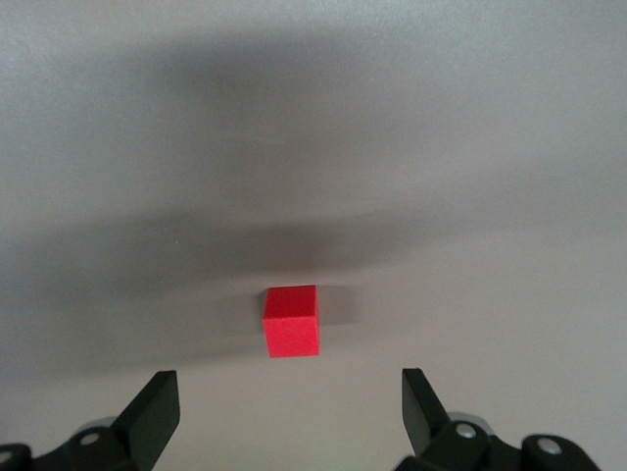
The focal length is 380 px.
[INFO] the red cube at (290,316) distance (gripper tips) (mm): 85
